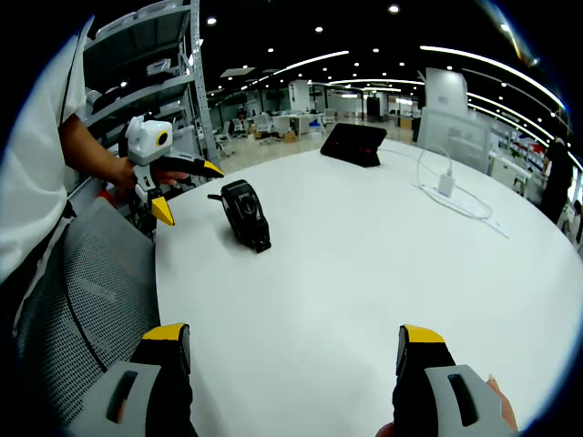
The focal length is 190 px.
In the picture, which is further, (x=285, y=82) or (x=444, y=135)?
(x=285, y=82)

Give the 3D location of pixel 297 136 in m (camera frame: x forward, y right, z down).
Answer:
(3.854, 0.073, -2.110)

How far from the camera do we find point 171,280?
0.222 m

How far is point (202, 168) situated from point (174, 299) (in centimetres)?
23.5

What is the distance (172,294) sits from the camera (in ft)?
0.666

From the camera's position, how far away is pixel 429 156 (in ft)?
2.003

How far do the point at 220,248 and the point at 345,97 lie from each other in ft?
20.769

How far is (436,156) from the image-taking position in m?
0.625

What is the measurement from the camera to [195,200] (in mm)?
415

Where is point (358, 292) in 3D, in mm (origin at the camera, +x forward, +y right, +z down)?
(191, 69, 64)

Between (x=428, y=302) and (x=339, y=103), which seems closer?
(x=428, y=302)

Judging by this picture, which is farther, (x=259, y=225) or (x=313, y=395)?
(x=259, y=225)

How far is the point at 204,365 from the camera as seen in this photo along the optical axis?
13.5 centimetres

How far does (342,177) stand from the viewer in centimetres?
43.7

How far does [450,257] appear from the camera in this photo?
0.680 feet

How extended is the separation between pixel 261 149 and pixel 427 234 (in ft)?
11.847

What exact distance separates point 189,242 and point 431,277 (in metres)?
0.359

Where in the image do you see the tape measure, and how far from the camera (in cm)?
(247, 212), 25.3 cm
